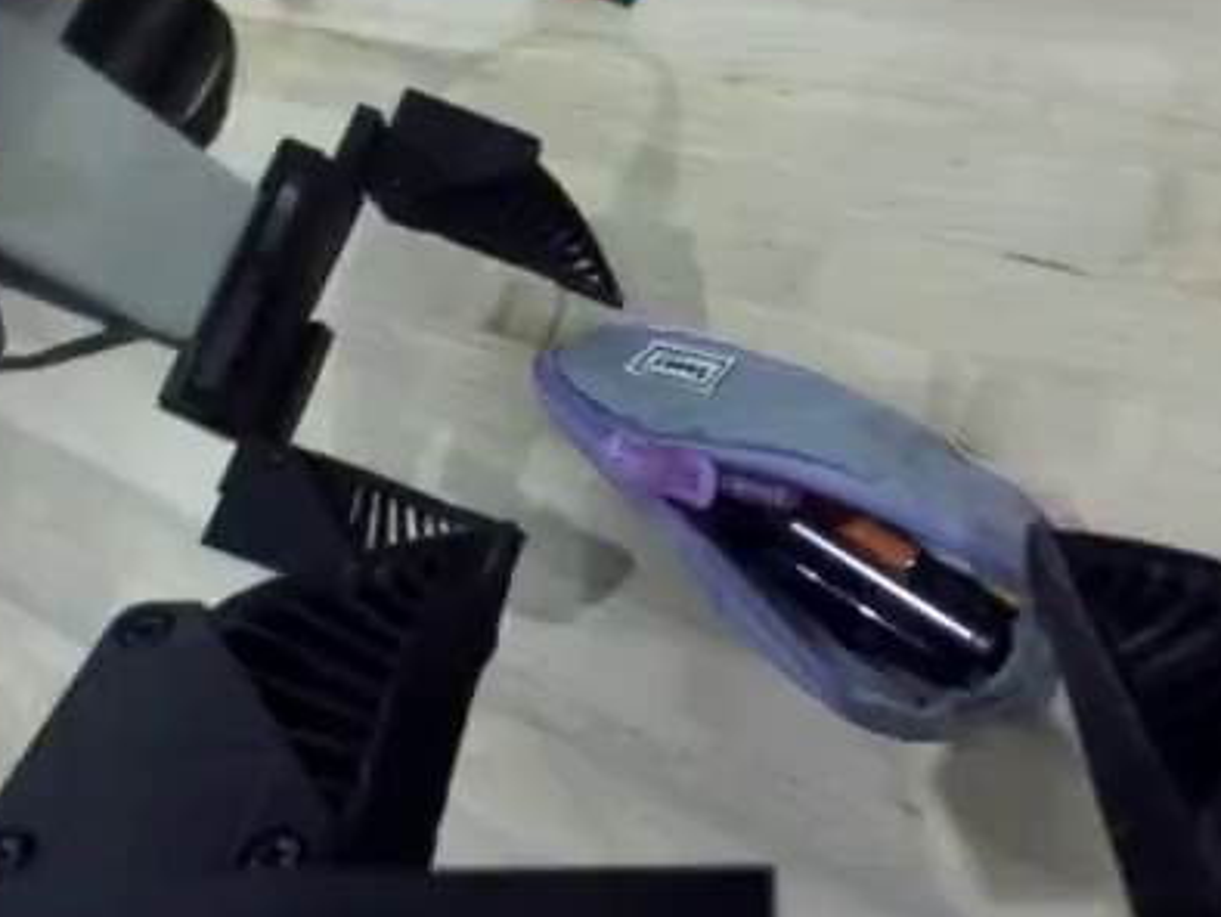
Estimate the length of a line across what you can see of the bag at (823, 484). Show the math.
Physical size: about 8.8 cm
Endpoints: (726, 623), (879, 405)
Size in the image = sqrt((879 - 726)^2 + (623 - 405)^2) = 266 px
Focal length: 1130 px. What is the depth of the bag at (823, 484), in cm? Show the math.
Depth = focal length * physical size / size in the image = 1130 * 8.8 / 266 = 37.4 cm
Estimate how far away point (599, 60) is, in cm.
55.7
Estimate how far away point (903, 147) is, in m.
0.48
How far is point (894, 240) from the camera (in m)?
0.47
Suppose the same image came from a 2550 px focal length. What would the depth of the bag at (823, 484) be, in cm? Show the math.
Depth = focal length * physical size / size in the image = 2550 * 8.8 / 266 = 84.4 cm
